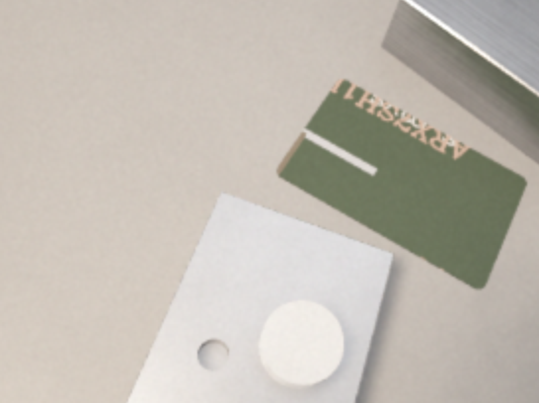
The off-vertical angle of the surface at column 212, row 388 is 90°.
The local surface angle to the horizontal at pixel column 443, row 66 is 90°.
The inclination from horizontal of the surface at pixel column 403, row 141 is 0°.
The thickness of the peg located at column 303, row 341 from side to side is 24 millimetres.
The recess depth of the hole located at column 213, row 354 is 5 millimetres.
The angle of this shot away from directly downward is 26°.
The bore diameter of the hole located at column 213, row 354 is 9 millimetres.
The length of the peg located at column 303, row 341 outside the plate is 7 millimetres.
